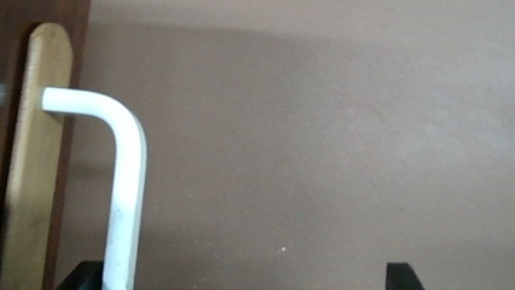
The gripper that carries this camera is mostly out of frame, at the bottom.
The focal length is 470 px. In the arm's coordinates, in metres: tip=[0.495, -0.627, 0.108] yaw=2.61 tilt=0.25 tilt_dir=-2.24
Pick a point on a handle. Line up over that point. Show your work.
Handle: at (119, 215)
Going straight down, the gripper lands at: (254, 245)
Offset right in the picture ~ -0.037 m
Offset up in the picture ~ 0.027 m
Picture right, in the arm's axes = (cos(yaw), sin(yaw)) = (cos(2.61), sin(2.61)) = (-0.862, 0.507)
Picture up, in the arm's axes = (-sin(yaw), cos(yaw)) = (-0.507, -0.862)
Move = offset right * picture right + offset up * picture up = -0.037 * (-0.862, 0.507) + 0.027 * (-0.507, -0.862) = (0.018, -0.042) m
New position = tip + move = (0.495, -0.627) + (0.018, -0.042) = (0.513, -0.669) m
Distance to move = sqrt(0.018**2 + (-0.042)**2) = 0.046 m
Already lined up (within 0.02 m)? 0.046 >= 0.02, so no
